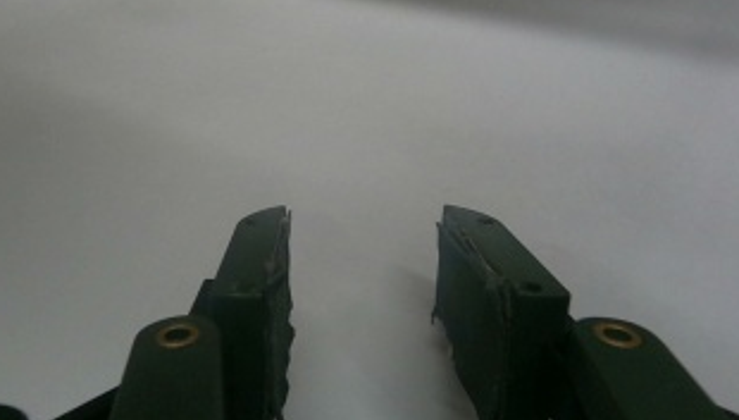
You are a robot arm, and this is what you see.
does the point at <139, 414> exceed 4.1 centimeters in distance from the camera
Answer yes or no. yes
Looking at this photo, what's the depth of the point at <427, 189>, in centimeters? 14 centimeters
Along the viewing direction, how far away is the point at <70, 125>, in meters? 0.18 meters
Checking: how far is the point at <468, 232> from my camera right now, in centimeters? 9 centimeters
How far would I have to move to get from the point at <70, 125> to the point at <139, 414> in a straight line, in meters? 0.17 meters
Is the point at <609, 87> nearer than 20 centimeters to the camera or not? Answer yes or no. yes
